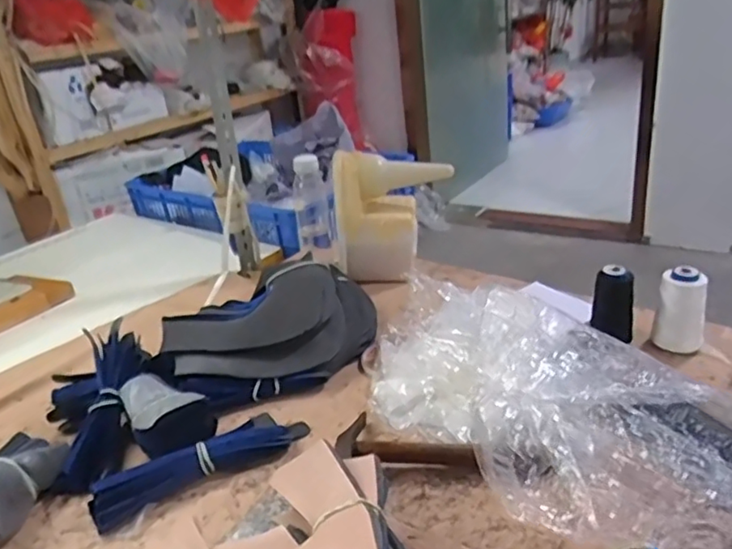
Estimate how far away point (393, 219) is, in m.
0.93
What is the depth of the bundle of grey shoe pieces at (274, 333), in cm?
79.3
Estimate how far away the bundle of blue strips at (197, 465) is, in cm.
63.3
